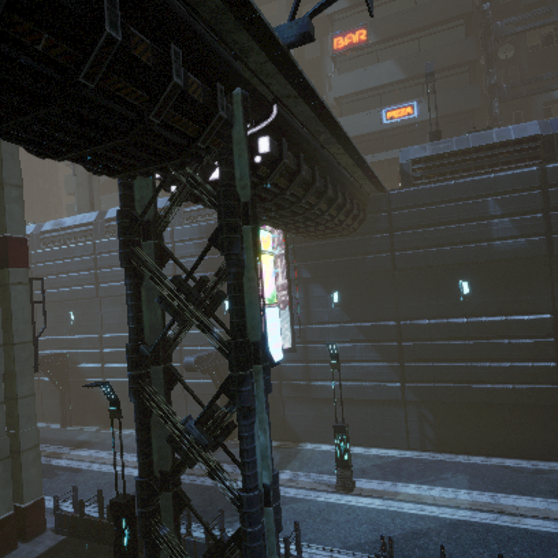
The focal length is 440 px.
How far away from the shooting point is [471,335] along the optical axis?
19.5 meters

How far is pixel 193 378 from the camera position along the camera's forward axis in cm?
2446

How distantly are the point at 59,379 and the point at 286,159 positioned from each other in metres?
23.9

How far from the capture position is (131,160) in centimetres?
773

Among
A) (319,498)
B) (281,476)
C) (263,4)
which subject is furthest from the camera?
(263,4)

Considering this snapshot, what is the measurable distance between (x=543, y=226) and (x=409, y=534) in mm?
12938

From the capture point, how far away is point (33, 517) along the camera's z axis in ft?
45.4

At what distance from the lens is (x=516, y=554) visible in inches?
486

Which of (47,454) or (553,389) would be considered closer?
(553,389)

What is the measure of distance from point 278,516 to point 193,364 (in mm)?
11687

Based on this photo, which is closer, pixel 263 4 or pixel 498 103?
pixel 498 103

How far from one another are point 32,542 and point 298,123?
15526 mm

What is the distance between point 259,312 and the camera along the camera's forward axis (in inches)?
370

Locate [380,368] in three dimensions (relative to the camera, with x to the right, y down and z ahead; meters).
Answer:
(4.65, 4.21, 20.81)

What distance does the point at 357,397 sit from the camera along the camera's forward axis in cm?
2117

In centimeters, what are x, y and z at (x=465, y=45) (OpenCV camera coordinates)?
(1143, -1446, 2875)

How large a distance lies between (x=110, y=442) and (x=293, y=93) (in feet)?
70.7

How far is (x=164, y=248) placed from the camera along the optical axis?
34.2ft

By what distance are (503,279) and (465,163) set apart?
5309 mm

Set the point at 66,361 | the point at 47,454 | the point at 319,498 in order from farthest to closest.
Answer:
1. the point at 66,361
2. the point at 47,454
3. the point at 319,498

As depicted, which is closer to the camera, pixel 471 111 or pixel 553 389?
pixel 553 389

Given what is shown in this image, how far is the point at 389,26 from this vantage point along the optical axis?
3039 centimetres

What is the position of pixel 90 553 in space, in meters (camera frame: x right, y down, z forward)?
(-5.86, 8.51, 12.89)
